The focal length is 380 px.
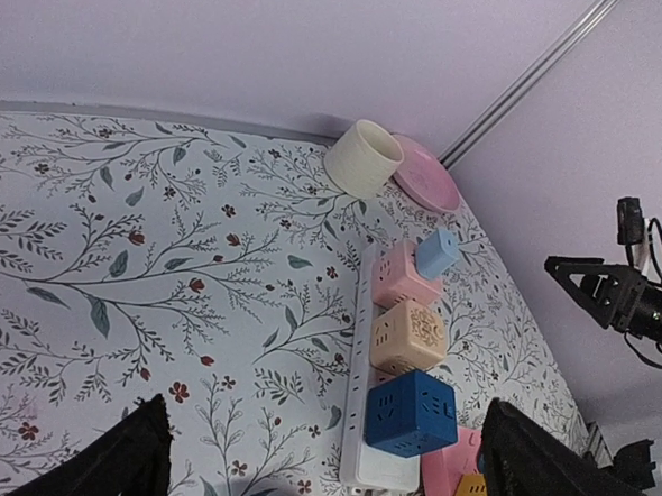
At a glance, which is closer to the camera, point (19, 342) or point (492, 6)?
point (19, 342)

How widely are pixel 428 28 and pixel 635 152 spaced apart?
1.638ft

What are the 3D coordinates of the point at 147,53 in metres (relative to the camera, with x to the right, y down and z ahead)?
(-0.220, -0.232, 0.380)

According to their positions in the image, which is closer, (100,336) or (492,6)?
(100,336)

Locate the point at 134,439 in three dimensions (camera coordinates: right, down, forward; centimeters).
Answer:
(-4.6, 4.5, 7.4)

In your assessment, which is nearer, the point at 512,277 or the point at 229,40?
the point at 229,40

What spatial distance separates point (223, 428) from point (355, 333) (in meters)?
0.18

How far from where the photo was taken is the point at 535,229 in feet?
2.55

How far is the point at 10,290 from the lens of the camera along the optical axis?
232 millimetres

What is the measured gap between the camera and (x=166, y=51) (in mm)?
390

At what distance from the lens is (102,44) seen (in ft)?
1.11

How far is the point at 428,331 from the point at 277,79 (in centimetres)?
39.6

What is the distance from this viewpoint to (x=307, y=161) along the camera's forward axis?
0.56m

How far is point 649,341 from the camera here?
23.14 inches

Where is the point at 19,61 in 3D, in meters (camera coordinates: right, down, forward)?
(-0.350, -0.207, 0.294)

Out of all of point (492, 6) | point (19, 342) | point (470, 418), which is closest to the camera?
point (19, 342)

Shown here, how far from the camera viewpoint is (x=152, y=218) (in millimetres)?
354

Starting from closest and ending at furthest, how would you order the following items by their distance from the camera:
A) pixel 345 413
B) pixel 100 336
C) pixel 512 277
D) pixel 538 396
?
pixel 100 336
pixel 345 413
pixel 538 396
pixel 512 277

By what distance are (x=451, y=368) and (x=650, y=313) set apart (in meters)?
0.27

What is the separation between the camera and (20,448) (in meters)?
0.18

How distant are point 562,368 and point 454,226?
0.42 meters

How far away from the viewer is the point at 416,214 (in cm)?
66.5

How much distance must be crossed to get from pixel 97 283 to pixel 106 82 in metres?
0.26
